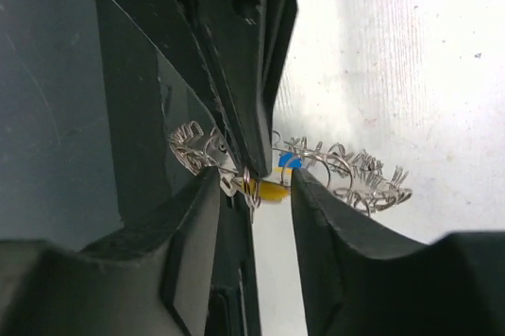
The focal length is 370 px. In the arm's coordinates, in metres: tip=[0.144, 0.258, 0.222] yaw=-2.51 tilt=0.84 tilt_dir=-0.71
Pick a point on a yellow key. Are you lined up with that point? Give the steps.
Yellow key: pixel (269, 190)
Spot straight below the gripper: (257, 172)
Offset right in the picture ≈ 0.002 m
Offset up in the picture ≈ -0.011 m
Picture right, in the arm's axes = (cos(yaw), sin(yaw)) = (cos(-2.51), sin(-2.51)) = (-0.807, -0.590)
Picture up, in the arm's axes = (-sin(yaw), cos(yaw)) = (0.590, -0.807)
Move = offset right × picture right + offset up × picture up = 0.002 × (-0.807, -0.590) + (-0.011) × (0.590, -0.807) = (-0.008, 0.008) m
Target = tip + move = (0.144, 0.258) + (-0.008, 0.008) = (0.136, 0.266) m
Distance to move = √((-0.008)² + 0.008²) = 0.011 m
Lined up (within 0.02 m)? 0.011 < 0.02, so yes
